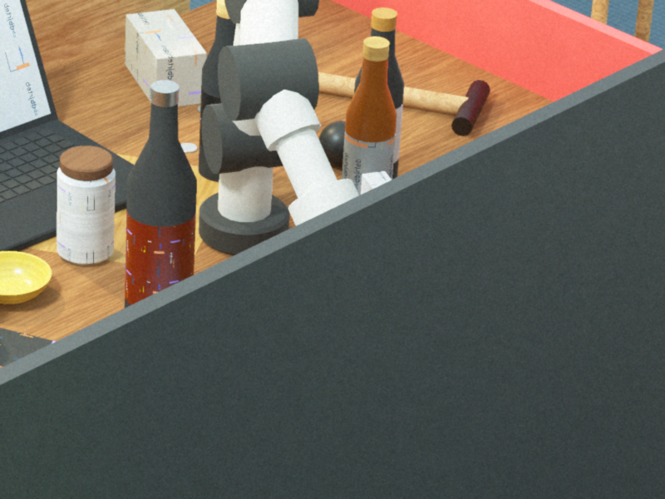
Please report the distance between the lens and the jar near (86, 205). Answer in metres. ~3.36 m
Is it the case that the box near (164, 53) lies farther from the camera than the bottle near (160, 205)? yes
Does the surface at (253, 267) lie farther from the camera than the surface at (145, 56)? no
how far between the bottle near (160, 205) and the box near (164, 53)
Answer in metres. ~0.58 m
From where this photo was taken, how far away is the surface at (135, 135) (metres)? ~3.68 m
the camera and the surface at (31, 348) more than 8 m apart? no
